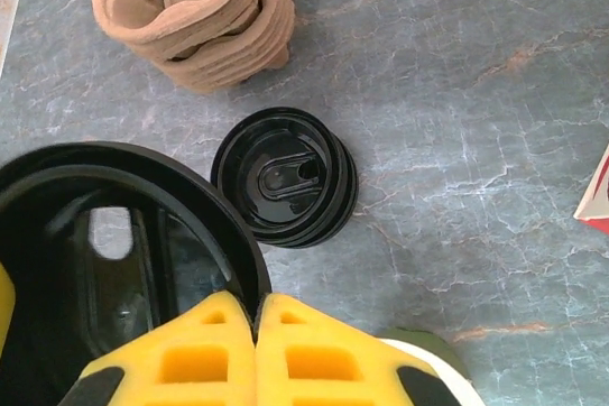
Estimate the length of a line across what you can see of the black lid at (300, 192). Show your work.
Actual size ≈ 9.5 cm
Endpoints: (243, 121), (333, 234)
Apparent size = √((333 − 243)² + (234 − 121)²) = 144 px
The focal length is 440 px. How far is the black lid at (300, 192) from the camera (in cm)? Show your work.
Distance = focal length × actual size ÷ apparent size = 440 × 9.5 ÷ 144 = 29.0 cm
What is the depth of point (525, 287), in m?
0.264
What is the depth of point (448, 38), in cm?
30.9
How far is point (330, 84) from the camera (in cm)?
34.1
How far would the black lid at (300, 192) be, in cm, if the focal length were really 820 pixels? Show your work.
Distance = focal length × actual size ÷ apparent size = 820 × 9.5 ÷ 144 = 54.1 cm
